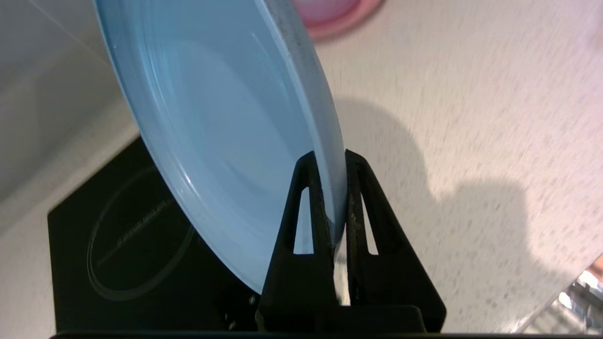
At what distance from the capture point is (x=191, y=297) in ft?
1.050

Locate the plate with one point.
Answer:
[221,117]

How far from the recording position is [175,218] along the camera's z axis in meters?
0.383

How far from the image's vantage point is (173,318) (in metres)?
0.320

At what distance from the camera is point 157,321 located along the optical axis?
0.329 meters
